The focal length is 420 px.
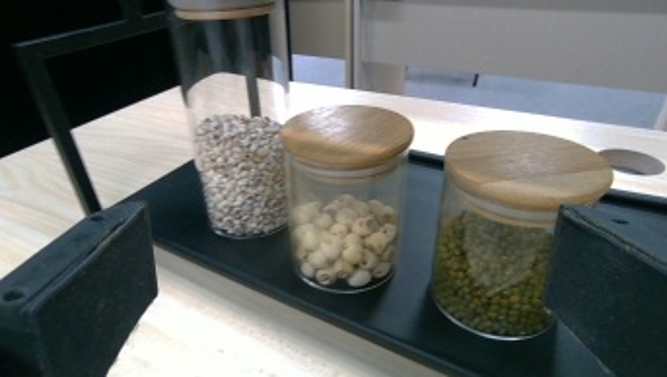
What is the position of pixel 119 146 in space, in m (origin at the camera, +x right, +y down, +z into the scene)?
(-0.210, -0.041, 0.401)

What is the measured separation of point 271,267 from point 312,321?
0.044 m

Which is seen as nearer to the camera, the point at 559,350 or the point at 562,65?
the point at 559,350

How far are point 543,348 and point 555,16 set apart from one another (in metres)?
1.511

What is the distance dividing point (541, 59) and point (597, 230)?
5.360 feet

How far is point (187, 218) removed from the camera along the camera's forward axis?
292mm

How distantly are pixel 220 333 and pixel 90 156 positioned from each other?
26.1 centimetres

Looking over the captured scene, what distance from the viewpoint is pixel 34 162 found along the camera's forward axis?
15.25 inches

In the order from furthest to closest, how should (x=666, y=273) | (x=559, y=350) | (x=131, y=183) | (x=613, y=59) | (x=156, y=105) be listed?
(x=613, y=59), (x=156, y=105), (x=131, y=183), (x=559, y=350), (x=666, y=273)

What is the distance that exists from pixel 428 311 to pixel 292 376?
7.6 centimetres

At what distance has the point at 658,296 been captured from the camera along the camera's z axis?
0.227 ft

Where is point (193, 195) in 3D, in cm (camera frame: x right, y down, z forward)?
(-10.8, 0.5, 31.9)

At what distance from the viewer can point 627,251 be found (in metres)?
0.074

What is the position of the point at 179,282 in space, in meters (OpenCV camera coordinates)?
(-0.092, 0.056, 0.247)

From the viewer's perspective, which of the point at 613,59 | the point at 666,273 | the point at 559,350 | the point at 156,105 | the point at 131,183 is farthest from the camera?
the point at 613,59

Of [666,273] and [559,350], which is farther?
[559,350]

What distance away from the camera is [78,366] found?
0.063 metres

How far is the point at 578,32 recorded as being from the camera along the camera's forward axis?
1.415 m

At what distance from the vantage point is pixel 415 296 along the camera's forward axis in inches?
9.04

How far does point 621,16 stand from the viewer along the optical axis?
1348 millimetres

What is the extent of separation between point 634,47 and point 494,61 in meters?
0.408

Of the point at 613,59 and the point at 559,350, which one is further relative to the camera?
the point at 613,59

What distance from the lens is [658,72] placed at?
1.388 meters
